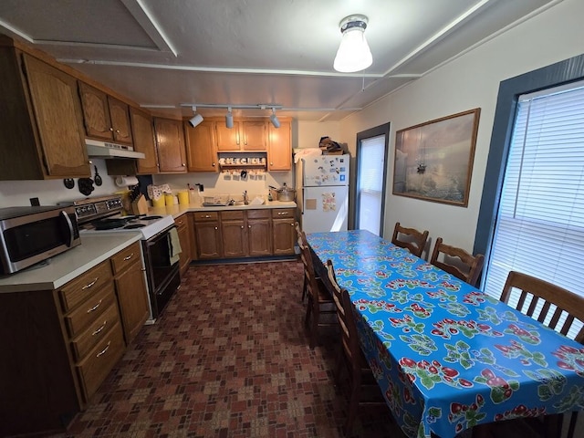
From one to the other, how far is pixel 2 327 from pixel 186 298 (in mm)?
1607

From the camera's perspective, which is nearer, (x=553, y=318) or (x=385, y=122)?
(x=553, y=318)

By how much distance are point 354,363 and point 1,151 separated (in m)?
2.49

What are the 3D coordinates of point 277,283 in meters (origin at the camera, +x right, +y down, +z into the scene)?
(-0.19, 0.86, 3.12)

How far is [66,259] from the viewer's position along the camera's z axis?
1521 millimetres

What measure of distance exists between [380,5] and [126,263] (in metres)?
2.46

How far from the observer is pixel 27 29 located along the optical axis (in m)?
1.38

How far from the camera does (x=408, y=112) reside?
2441 millimetres

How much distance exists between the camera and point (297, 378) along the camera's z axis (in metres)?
1.69

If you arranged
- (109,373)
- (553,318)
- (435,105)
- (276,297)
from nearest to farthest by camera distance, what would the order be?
(553,318)
(109,373)
(435,105)
(276,297)

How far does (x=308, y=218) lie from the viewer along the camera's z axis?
3721mm

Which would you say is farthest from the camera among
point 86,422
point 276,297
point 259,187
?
point 259,187

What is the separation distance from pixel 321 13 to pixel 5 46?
187cm

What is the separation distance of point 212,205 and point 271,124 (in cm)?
162

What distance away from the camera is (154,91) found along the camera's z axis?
247 centimetres

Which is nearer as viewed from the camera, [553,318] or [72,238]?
[553,318]

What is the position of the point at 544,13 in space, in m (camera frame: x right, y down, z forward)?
(1.39, -1.13, 1.29)

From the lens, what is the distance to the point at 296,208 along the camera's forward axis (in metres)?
3.88

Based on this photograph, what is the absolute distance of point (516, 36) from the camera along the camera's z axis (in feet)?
4.72

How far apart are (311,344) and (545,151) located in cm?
206

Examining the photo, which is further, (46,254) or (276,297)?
(276,297)

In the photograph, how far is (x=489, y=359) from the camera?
34.8 inches

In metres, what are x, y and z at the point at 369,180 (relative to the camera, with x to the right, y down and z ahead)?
(1.15, -0.58, 3.48)
